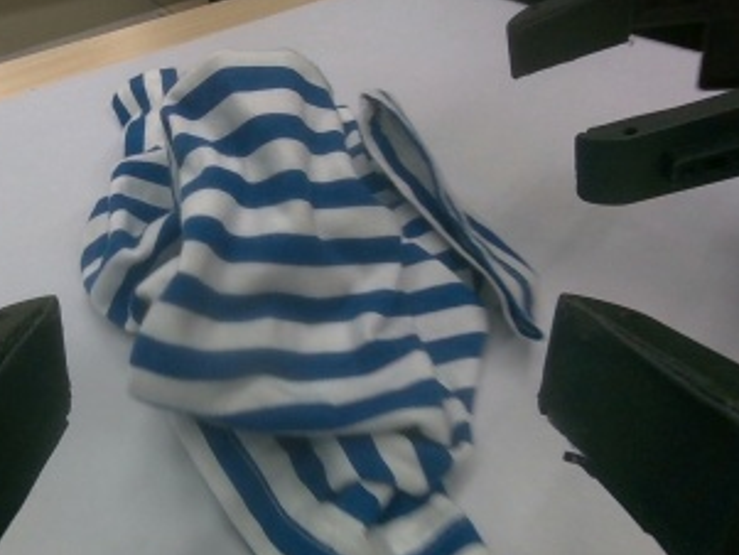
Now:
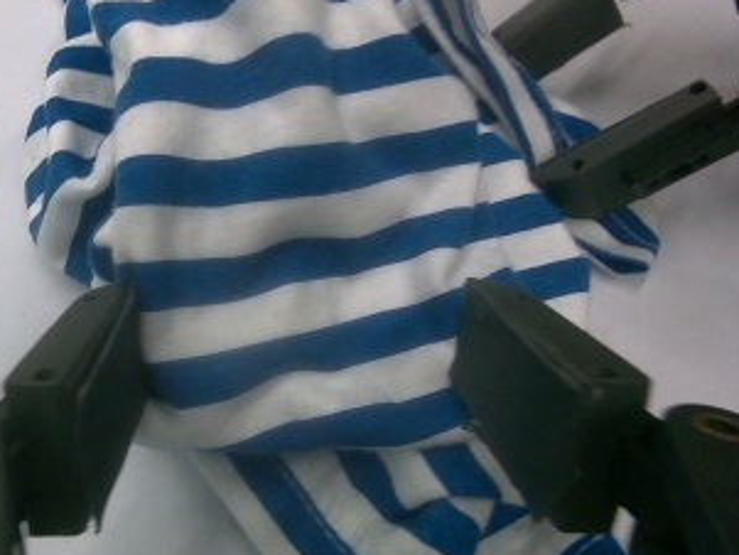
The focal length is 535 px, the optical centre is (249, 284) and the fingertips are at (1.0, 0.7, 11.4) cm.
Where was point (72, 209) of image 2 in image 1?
[120, 271]
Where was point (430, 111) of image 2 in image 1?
[369, 227]
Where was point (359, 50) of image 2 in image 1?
[328, 184]
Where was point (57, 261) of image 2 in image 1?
[103, 307]
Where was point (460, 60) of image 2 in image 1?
[402, 192]
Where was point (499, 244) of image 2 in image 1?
[412, 319]
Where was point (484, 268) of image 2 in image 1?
[400, 333]
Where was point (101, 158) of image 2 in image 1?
[147, 236]
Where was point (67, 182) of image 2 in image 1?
[121, 251]
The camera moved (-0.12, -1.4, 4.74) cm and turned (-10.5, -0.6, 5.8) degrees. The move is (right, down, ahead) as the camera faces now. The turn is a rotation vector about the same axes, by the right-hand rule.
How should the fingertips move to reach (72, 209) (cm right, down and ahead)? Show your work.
Match in image 1: (120, 271)
Lens distortion: small
Corrected for the turn = (120, 271) rotated by (10.5, 0.6, -5.8) degrees = (118, 185)
Shift in x = 118 - 72 = 46 px
Pixels from centre = 118 - 249 = -131 px
Depth = (focal length * move right - pixels from centre * move ahead) / shift = (535 * (-0.12) - (-131) * 4.74) / 46 = (-64.2 - (-620.94)) / 46 = 556.74 / 46 = 12.1 cm
Right of the camera = (x - centre x) * depth / focal length = (72 - 249) * 12.1 / 535 = -4.0 cm
Down from the camera = (y - centre y) * depth / focal length = (209 - 284) * 12.1 / 535 = -1.7 cm
Offset = (right, down, depth) - fingertips = (-4.0, -1.7, 12.1) - (1.0, 0.7, 11.4) = (-5.0, -2.4, 0.7) cm
Is that point where the fingertips would close? no
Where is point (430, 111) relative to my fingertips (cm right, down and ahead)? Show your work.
Match in image 1: (369, 227)
Lens distortion: small
Corrected for the turn = (369, 227) rotated by (10.5, 0.6, -5.8) degrees = (368, 112)
Shift in x = 368 - 430 = -62 px
Pixels from centre = 368 - 249 = 119 px
Depth = (focal length * move right - pixels from centre * move ahead) / shift = (535 * (-0.12) - 119 * 4.74) / (-62) = (-64.2 - 564.06) / (-62) = -628.26 / (-62) = 10.1 cm
Right of the camera = (x - centre x) * depth / focal length = (430 - 249) * 10.1 / 535 = 3.4 cm
Down from the camera = (y - centre y) * depth / focal length = (111 - 284) * 10.1 / 535 = -3.3 cm
Offset = (right, down, depth) - fingertips = (3.4, -3.3, 10.1) - (1.0, 0.7, 11.4) = (2.4, -4.0, -1.3) cm
Is that point where the fingertips would close? no
